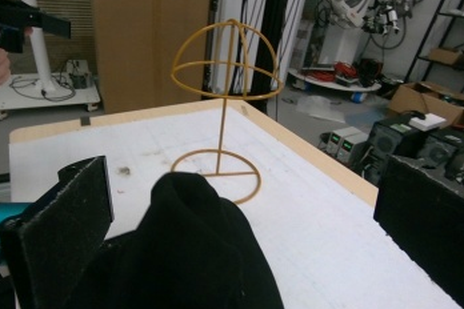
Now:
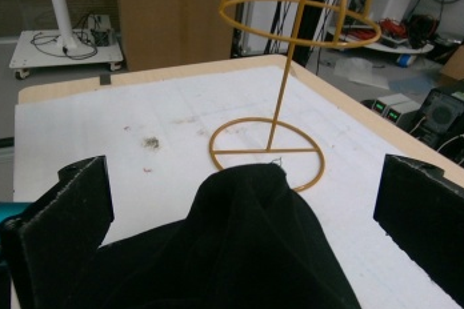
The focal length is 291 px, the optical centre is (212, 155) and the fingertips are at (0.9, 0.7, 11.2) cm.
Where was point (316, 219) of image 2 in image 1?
[246, 220]
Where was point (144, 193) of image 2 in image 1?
[118, 209]
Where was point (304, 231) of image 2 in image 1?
[231, 225]
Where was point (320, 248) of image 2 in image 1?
[246, 239]
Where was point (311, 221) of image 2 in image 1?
[240, 220]
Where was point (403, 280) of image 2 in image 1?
[314, 264]
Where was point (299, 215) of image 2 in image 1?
[227, 214]
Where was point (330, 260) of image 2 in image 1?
[253, 247]
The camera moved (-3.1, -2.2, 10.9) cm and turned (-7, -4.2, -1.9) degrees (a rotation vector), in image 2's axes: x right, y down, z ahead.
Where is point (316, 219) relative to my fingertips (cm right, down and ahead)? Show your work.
In image 1: (246, 220)
Lens distortion: small
Without the rotation = (246, 220) rotated by (7, 4.2, 1.9) degrees = (265, 185)
Parallax in x = 265 − 316 = -51 px
Pixels from centre = 265 − 212 = 53 px
Depth = (focal length × move right − pixels from centre × move ahead) ÷ parallax = (291 × (-3.1) − 53 × 10.9) ÷ (-51) = (-902.1 − 577.7) ÷ (-51) = -1479.8 ÷ (-51) = 29.0 cm
Right of the camera = (x − centre x) × depth ÷ focal length = (316 − 212) × 29.0 ÷ 291 = 10.4 cm
Down from the camera = (y − centre y) × depth ÷ focal length = (219 − 155) × 29.0 ÷ 291 = 6.4 cm
Offset = (right, down, depth) − fingertips = (10.4, 6.4, 29.0) − (0.9, 0.7, 11.2) = (9.5, 5.7, 17.8) cm
Would the fingertips close on that exact spot? no
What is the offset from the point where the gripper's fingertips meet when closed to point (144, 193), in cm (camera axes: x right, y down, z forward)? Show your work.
In image 1: (118, 209)
Lens distortion: small
Without the rotation = (118, 209) rotated by (7, 4.2, 1.9) degrees = (141, 169)
Parallax in y = 169 − 193 = -24 px
Pixels from centre = 169 − 155 = 14 px
Depth = (focal length × move down − pixels from centre × move ahead) ÷ parallax = (291 × (-2.2) − 14 × 10.9) ÷ (-24) = (-640.2 − 152.6) ÷ (-24) = -792.8 ÷ (-24) = 33.0 cm
Right of the camera = (x − centre x) × depth ÷ focal length = (144 − 212) × 33.0 ÷ 291 = -7.7 cm
Down from the camera = (y − centre y) × depth ÷ focal length = (193 − 155) × 33.0 ÷ 291 = 4.3 cm
Offset = (right, down, depth) − fingertips = (-7.7, 4.3, 33.0) − (0.9, 0.7, 11.2) = (-8.6, 3.6, 21.8) cm
Would the fingertips close on that exact spot? no
